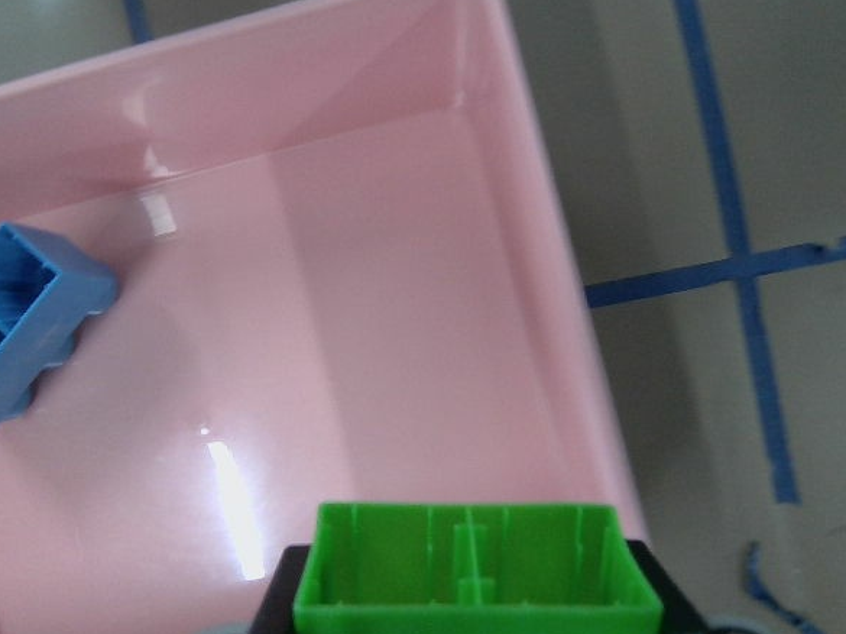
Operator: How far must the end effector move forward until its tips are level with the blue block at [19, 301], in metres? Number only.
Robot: 0.11
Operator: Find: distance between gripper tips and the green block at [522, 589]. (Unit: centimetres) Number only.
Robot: 2
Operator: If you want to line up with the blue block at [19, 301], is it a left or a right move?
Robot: left
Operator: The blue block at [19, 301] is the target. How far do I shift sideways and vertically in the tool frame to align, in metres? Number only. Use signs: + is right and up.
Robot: (-0.17, 0.06)
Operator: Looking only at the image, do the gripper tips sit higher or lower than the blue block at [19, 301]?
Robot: lower
